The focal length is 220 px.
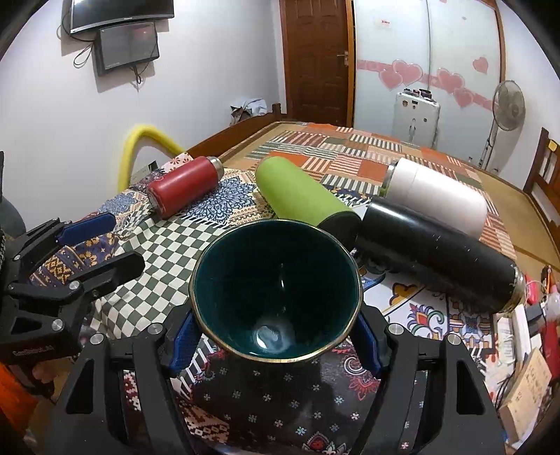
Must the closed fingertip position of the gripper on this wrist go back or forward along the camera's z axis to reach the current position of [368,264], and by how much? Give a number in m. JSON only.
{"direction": "forward", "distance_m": 0.084}

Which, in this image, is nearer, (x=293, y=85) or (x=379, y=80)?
(x=379, y=80)

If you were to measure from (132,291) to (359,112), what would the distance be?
2.177m

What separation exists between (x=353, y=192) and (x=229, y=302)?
0.275 meters

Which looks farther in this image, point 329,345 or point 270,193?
point 270,193

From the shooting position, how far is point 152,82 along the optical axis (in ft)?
3.122

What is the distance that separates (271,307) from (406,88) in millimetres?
2144

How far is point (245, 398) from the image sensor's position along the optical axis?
0.402ft

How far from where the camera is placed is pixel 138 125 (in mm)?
999

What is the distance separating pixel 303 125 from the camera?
1.228 meters

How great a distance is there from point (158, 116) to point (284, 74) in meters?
1.910

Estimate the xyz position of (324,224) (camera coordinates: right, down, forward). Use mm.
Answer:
(42, -6, 178)

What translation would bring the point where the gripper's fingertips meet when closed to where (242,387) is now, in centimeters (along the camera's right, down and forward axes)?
(-2.5, 7.9, 0.0)

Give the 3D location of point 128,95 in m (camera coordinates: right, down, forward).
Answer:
(-0.839, -0.793, 0.851)

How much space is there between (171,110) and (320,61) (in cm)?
189.6

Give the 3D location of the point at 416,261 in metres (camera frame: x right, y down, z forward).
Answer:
(0.130, 0.027, 0.165)

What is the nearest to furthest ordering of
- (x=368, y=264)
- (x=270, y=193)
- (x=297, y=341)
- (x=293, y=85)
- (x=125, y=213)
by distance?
(x=297, y=341)
(x=368, y=264)
(x=270, y=193)
(x=125, y=213)
(x=293, y=85)

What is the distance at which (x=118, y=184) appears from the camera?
1.013m

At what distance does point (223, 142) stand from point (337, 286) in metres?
0.954

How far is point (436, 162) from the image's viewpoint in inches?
32.97

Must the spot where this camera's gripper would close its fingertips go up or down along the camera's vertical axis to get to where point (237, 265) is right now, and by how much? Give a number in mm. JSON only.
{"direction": "up", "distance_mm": 18}

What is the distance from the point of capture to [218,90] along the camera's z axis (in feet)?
4.955

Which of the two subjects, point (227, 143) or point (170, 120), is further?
point (170, 120)

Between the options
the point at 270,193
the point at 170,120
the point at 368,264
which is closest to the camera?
the point at 368,264

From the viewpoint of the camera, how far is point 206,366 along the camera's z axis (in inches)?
5.61

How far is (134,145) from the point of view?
100.2cm

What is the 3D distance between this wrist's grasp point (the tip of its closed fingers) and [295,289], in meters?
0.012
